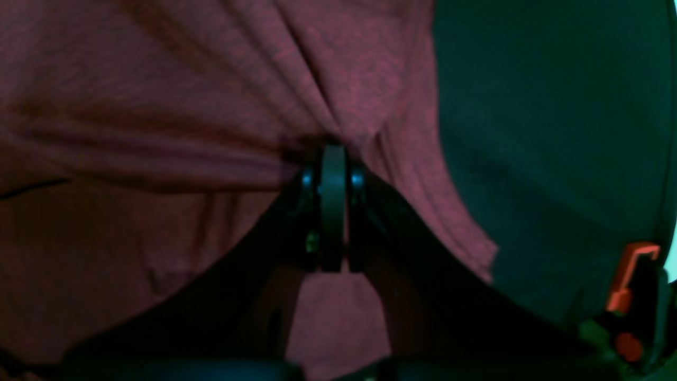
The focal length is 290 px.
Which object lies further away from the lens, point (332,286) or point (403,96)? Point (332,286)
how far away is point (546,212) from the camera in this shot About 18.1cm
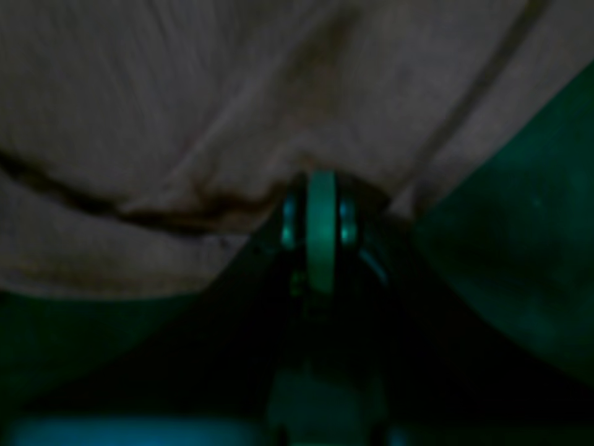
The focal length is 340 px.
how far away is point (551,125) from the camera in this shot About 9.0cm
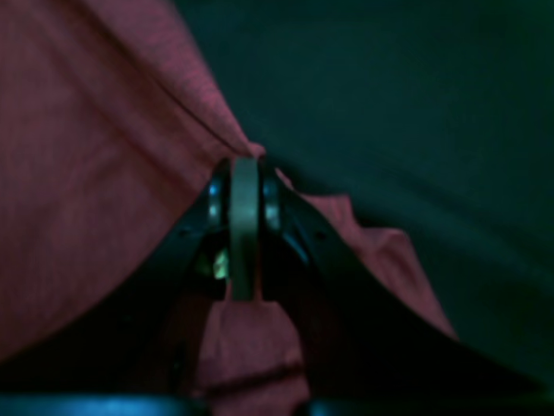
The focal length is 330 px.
how far away is point (532,103) from the camera in this shot About 17.2cm
